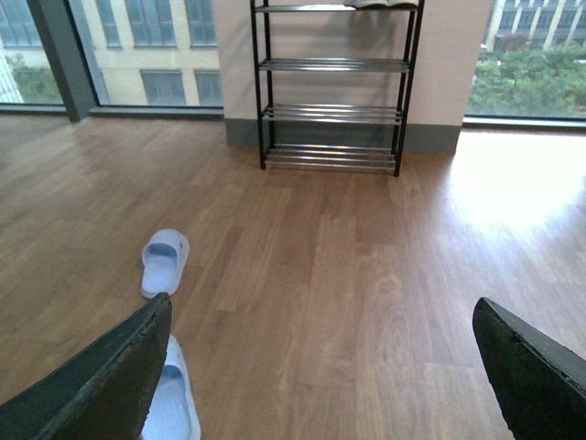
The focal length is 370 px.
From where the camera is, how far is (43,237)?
1.02 meters

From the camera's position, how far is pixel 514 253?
3.063 ft

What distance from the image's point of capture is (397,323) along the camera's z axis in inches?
29.47

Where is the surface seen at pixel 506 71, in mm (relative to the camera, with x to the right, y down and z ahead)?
(962, -691, 1627)

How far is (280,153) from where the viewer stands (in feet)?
4.95

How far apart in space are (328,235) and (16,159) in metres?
1.40

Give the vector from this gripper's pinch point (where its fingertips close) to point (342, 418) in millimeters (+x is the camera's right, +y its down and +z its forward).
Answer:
(72, 291, 486)

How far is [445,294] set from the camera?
0.81 m

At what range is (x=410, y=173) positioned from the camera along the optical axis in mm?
1358

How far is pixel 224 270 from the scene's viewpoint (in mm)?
898

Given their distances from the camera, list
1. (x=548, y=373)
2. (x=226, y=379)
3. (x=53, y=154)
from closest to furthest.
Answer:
(x=548, y=373)
(x=226, y=379)
(x=53, y=154)

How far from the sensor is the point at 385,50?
4.163 feet

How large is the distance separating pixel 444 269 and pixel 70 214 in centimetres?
110.3

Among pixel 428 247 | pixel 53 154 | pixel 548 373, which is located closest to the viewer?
pixel 548 373

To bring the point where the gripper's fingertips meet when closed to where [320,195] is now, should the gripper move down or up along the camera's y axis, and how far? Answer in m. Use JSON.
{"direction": "up", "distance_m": 0.118}

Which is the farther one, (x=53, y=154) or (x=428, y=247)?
(x=53, y=154)

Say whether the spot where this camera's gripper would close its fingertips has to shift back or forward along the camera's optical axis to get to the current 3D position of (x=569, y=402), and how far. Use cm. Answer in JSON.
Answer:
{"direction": "back", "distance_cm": 3.2}

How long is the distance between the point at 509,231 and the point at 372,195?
1.367 ft

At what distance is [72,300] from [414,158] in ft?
4.18

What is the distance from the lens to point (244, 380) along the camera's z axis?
64.7 cm

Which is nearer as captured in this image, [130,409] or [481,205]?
[130,409]

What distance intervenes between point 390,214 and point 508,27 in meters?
1.12

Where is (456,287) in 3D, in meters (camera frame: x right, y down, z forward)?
(0.374, 0.144, 0.832)

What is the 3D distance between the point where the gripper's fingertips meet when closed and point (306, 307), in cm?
70.9

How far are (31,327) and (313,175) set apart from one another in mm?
957

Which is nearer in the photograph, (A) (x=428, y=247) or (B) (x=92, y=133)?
(A) (x=428, y=247)

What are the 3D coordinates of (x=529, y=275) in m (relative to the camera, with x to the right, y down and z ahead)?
(0.562, 0.121, 0.859)
